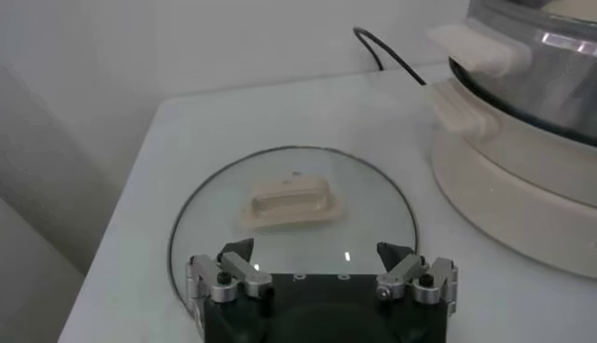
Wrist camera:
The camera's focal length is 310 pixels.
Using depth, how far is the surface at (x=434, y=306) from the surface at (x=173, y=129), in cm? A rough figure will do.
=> The distance is about 48 centimeters.
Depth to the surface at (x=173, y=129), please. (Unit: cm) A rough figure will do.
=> Estimated at 51 centimeters.
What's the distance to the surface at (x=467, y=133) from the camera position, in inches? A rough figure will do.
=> I'd estimate 11 inches.
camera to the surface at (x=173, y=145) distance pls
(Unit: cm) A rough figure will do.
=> About 48 centimeters.
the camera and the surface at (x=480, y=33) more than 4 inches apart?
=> Yep.
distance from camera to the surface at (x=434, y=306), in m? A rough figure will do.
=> Depth: 0.14 meters.
